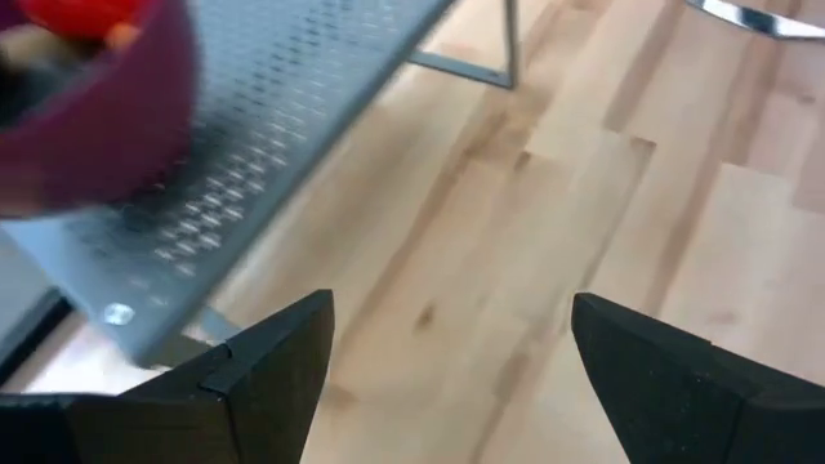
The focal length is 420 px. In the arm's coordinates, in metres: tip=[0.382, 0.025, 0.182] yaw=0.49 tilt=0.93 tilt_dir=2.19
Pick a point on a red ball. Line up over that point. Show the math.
Red ball: pixel (81, 26)
Where the gripper would land: (479, 416)
Gap right in the picture ≈ -0.148 m
Gap up in the picture ≈ 0.123 m
Picture right, in the arm's axes = (cos(yaw), sin(yaw)) = (cos(0.49), sin(0.49)) = (0.882, 0.471)
Picture up, in the arm's axes = (-sin(yaw), cos(yaw)) = (-0.471, 0.882)
Move = gap right × picture right + gap up × picture up = -0.148 × (0.882, 0.471) + 0.123 × (-0.471, 0.882) = (-0.188, 0.039) m
Target = tip + move = (0.382, 0.025) + (-0.188, 0.039) = (0.194, 0.064) m
Length of the move = √((-0.188)² + 0.039²) = 0.192 m
Already lined up (within 0.02 m)? 0.192 ≥ 0.02, so no
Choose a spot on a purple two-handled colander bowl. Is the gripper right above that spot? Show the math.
Purple two-handled colander bowl: pixel (98, 141)
Where the gripper would land: (479, 416)
Gap right in the picture ≈ -0.123 m
Gap up in the picture ≈ 0.065 m
Picture right, in the arm's axes = (cos(yaw), sin(yaw)) = (cos(0.49), sin(0.49)) = (0.882, 0.471)
Picture up, in the arm's axes = (-sin(yaw), cos(yaw)) = (-0.471, 0.882)
Move = gap right × picture right + gap up × picture up = -0.123 × (0.882, 0.471) + 0.065 × (-0.471, 0.882) = (-0.139, -0.001) m
Target = tip + move = (0.382, 0.025) + (-0.139, -0.001) = (0.243, 0.024) m
Length of the move = √((-0.139)² + (-0.001)²) = 0.139 m
Lined up (within 0.02 m)? 0.139 ≥ 0.02, so no
